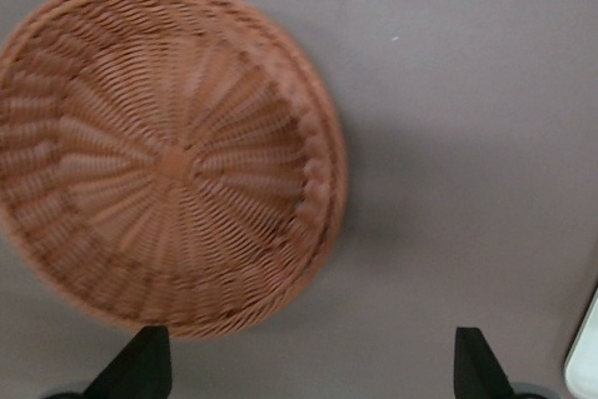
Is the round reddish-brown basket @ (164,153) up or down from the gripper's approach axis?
up
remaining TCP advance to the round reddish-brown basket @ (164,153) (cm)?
26.2 cm
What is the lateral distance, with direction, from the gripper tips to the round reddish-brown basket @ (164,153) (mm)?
148 mm to the left
